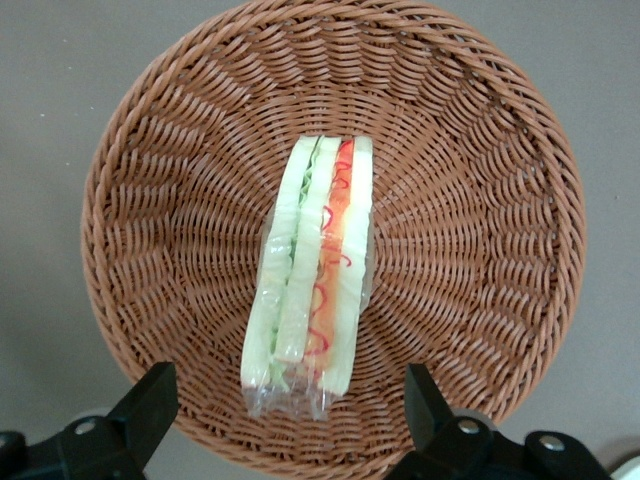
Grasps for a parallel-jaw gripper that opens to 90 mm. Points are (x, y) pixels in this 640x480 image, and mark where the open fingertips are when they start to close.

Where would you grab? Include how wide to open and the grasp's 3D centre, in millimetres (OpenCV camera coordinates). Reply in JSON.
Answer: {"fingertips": [[239, 248], [391, 261]], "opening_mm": 76, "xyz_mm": [-4, 5, 193]}

